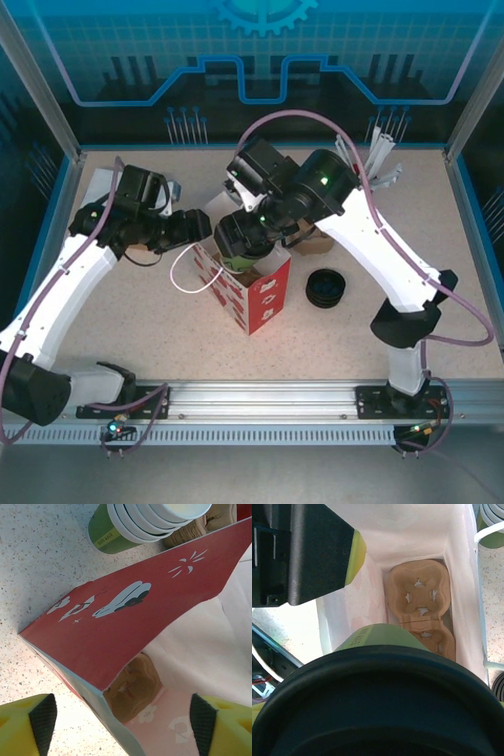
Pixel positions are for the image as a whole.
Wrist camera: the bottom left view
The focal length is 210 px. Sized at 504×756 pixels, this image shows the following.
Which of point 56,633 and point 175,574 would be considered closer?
point 175,574

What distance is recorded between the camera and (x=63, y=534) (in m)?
0.300

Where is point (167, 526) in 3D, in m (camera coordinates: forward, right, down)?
(0.208, 0.042, -0.106)

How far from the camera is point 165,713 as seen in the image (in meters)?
0.301

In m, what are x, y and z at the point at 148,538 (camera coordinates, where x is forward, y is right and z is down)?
(0.241, 0.027, -0.107)

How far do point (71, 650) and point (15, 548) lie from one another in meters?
0.241

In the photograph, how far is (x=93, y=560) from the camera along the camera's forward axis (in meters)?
0.327

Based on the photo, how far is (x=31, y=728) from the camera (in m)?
0.069

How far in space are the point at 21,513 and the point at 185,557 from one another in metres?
0.261

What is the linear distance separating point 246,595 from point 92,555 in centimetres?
25.4

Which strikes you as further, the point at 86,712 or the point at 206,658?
the point at 86,712

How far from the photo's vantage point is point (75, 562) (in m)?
0.311

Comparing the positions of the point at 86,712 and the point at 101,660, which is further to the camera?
the point at 86,712

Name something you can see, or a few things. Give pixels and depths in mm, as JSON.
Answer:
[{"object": "red paper gift bag", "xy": [151, 609], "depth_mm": 87}]

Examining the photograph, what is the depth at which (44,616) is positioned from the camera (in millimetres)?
246

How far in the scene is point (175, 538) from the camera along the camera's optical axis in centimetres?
35.3

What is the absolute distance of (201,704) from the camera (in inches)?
3.24

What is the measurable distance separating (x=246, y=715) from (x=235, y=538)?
0.078 meters
